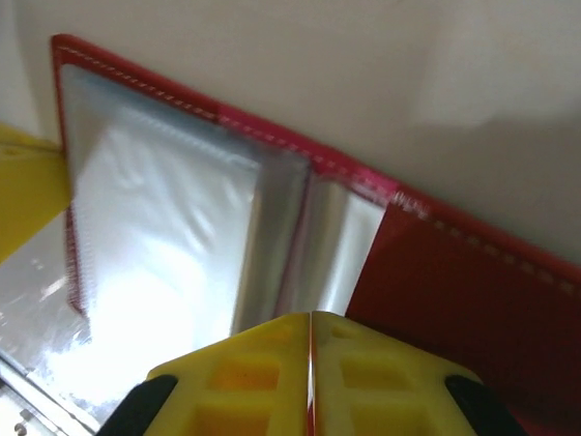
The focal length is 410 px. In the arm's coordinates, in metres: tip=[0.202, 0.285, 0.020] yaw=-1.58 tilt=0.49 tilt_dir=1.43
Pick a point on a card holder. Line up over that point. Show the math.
Card holder: pixel (473, 292)
Where the gripper would land: (325, 314)
Offset right in the image ~ 0.032 m
Offset up in the image ~ 0.021 m
Image right, in the arm's axes = (cos(yaw), sin(yaw)) = (cos(-1.58), sin(-1.58)) = (-0.009, -1.000)
Image up, in the arm's axes = (-sin(yaw), cos(yaw)) = (1.000, -0.009)
Move = offset right * image right + offset up * image up = 0.032 * (-0.009, -1.000) + 0.021 * (1.000, -0.009) = (0.021, -0.032) m
Goal = tip + move = (0.202, 0.285) + (0.021, -0.032) = (0.223, 0.253) m
Length of the move = sqrt(0.021**2 + (-0.032)**2) = 0.038 m
Already lined up (within 0.02 m)? 0.038 >= 0.02, so no
